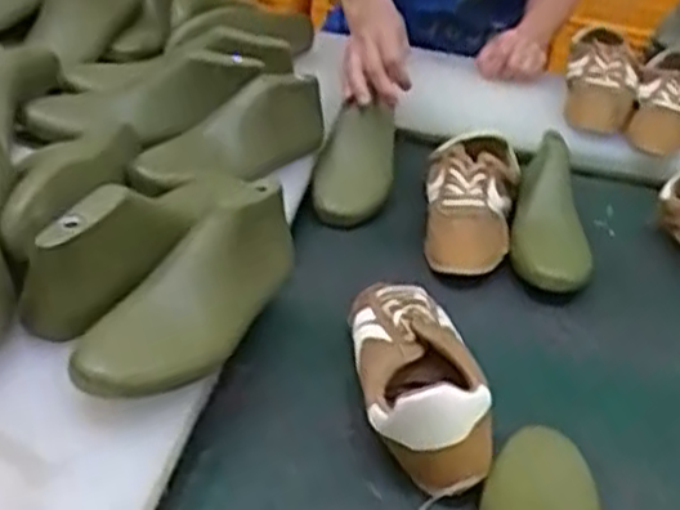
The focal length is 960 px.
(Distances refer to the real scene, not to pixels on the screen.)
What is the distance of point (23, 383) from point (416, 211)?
489 millimetres

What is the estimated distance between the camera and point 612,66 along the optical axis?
127.4 cm

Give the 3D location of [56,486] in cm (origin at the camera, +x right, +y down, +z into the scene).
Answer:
(-17.6, 14.3, 59.5)

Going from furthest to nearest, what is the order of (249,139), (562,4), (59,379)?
(562,4), (249,139), (59,379)

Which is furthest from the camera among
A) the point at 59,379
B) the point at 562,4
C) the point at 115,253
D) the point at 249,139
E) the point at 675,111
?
the point at 562,4

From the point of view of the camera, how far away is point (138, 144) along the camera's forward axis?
970 millimetres

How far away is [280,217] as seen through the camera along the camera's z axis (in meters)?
0.81

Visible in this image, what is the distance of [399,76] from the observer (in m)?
1.13

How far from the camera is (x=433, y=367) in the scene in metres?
0.73

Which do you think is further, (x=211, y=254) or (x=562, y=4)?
(x=562, y=4)

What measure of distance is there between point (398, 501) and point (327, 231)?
0.38 m

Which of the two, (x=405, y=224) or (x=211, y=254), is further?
(x=405, y=224)

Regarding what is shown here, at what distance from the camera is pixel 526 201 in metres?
1.06

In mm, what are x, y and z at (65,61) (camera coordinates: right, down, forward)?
(-298, -210, 1043)

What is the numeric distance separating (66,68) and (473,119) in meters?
0.54

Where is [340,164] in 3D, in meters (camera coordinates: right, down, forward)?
(0.001, -0.103, 1.091)

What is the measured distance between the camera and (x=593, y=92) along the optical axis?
1.25m

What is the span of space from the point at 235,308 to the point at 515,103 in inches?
28.30

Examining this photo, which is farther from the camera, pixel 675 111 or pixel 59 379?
pixel 675 111

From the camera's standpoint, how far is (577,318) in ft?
3.04

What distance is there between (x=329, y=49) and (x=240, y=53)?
0.33 m

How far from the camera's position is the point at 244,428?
0.74 metres

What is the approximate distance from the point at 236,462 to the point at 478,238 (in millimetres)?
380
